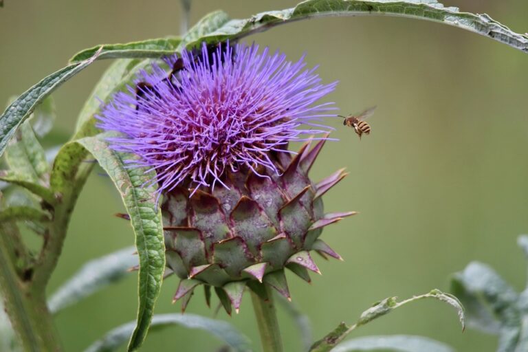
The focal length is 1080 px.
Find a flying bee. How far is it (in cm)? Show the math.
Location: (359, 122)
Edges: (344, 125), (373, 113)
Size in pixels = √((373 − 344)² + (125 − 113)²) = 31 px
Physical size ≈ 1.1 cm
Distance from the camera = focal length × physical size ÷ size in pixels = 1080 × 1.1 ÷ 31 = 38.3 cm
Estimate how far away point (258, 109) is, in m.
0.348
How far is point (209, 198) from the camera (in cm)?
33.7
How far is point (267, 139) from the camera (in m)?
0.343
